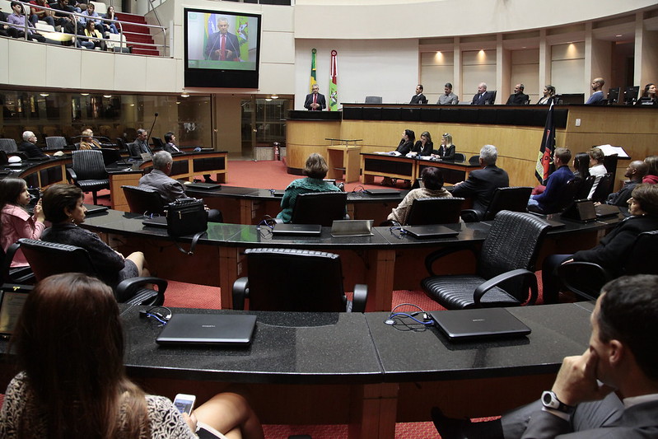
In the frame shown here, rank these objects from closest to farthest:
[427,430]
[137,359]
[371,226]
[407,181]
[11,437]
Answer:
[11,437] < [137,359] < [427,430] < [371,226] < [407,181]

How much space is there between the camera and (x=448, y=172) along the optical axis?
952 centimetres

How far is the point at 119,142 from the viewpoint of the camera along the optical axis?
35.7 ft

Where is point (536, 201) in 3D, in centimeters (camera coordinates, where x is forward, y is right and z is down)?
(558, 230, -20)

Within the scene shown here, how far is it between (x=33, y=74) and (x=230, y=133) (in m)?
7.08

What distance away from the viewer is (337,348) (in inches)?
73.5

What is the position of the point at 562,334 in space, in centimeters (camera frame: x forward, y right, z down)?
(202, 94, 46)

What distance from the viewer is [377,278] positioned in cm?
354

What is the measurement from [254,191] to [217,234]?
2.50 meters

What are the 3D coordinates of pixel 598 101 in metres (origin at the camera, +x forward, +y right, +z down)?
(8.74, 4.68, -2.05)

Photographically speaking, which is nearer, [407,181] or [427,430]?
[427,430]

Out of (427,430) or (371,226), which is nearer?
(427,430)

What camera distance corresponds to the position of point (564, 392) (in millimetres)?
1417

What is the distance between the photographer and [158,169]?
207 inches

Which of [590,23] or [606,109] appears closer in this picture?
[606,109]

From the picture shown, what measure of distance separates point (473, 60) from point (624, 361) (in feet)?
46.6

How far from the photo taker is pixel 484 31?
12969 mm

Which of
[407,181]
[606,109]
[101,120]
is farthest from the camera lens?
[101,120]

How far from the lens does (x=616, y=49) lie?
12.3 meters

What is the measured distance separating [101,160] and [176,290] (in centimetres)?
428

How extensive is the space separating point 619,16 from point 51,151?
38.2 ft

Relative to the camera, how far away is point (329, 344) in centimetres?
190

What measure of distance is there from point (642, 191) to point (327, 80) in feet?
42.8
